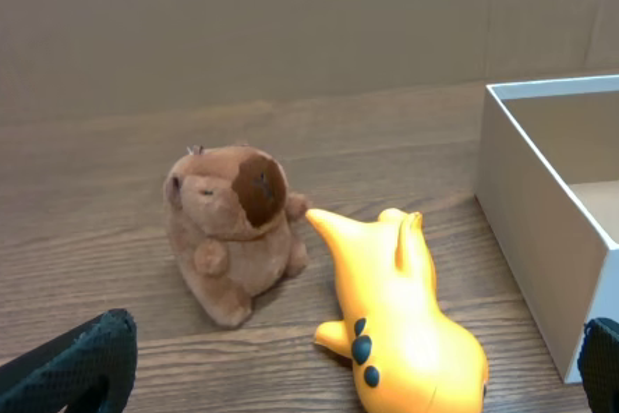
To blur out the yellow toy at (x=418, y=355) for privacy, which half of the image can stay sharp, right or left?
left
The arm sets a ruler down so it separates the yellow toy at (x=418, y=355) from the brown plush toy at (x=236, y=208). Which side of the ruler is the yellow toy at (x=418, y=355) on in the image, left or right?
right
If this picture were rotated 90 degrees counterclockwise, which of the brown plush toy at (x=236, y=208) or the yellow toy at (x=418, y=355) would be further left?
the brown plush toy
